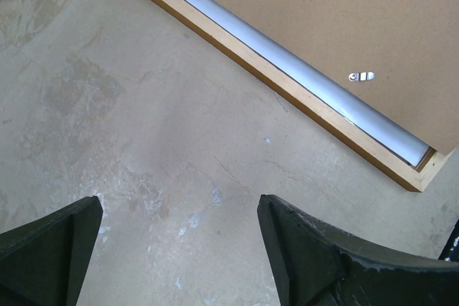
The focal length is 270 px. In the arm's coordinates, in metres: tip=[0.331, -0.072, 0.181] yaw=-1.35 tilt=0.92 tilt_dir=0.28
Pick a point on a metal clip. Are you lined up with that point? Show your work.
Metal clip: at (358, 76)
Spot straight below the gripper: (198, 190)
Error right in the image ≈ 0.183 m
Error up in the image ≈ 0.129 m
Image right, in the arm's axes = (cos(yaw), sin(yaw)) = (cos(-1.35), sin(-1.35)) = (0.219, -0.976)
Image up, in the arm's axes = (-sin(yaw), cos(yaw)) = (0.976, 0.219)
Move = error right × image right + error up × image up = 0.183 × (0.219, -0.976) + 0.129 × (0.976, 0.219) = (0.166, -0.150) m
Goal = tip + move = (0.331, -0.072) + (0.166, -0.150) = (0.497, -0.222) m
Length of the move = √(0.166² + (-0.150)²) = 0.224 m
Lined up (within 0.02 m)? 0.224 ≥ 0.02, so no
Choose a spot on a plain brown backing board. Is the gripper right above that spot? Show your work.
Plain brown backing board: at (394, 38)
Spot straight below the gripper: (198, 190)
Error right in the image ≈ 0.223 m
Error up in the image ≈ 0.170 m
Image right, in the arm's axes = (cos(yaw), sin(yaw)) = (cos(-1.35), sin(-1.35)) = (0.219, -0.976)
Image up, in the arm's axes = (-sin(yaw), cos(yaw)) = (0.976, 0.219)
Move = error right × image right + error up × image up = 0.223 × (0.219, -0.976) + 0.170 × (0.976, 0.219) = (0.215, -0.180) m
Goal = tip + move = (0.331, -0.072) + (0.215, -0.180) = (0.546, -0.252) m
Length of the move = √(0.215² + (-0.180)²) = 0.280 m
Lined up (within 0.02 m)? 0.280 ≥ 0.02, so no
